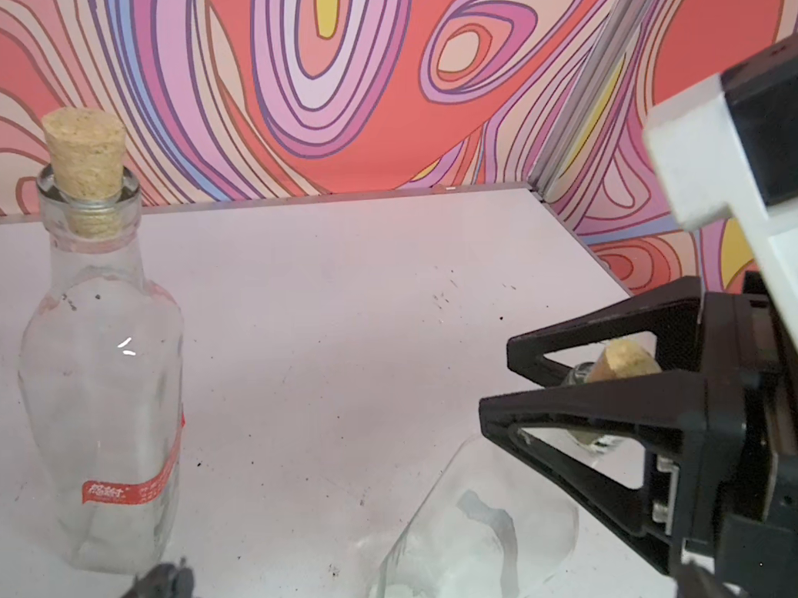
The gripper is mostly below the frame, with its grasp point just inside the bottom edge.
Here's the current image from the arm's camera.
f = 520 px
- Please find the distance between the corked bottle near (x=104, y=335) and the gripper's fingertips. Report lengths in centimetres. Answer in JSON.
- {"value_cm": 16.5}
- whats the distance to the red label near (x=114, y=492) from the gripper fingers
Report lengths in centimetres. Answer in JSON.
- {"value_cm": 22.3}
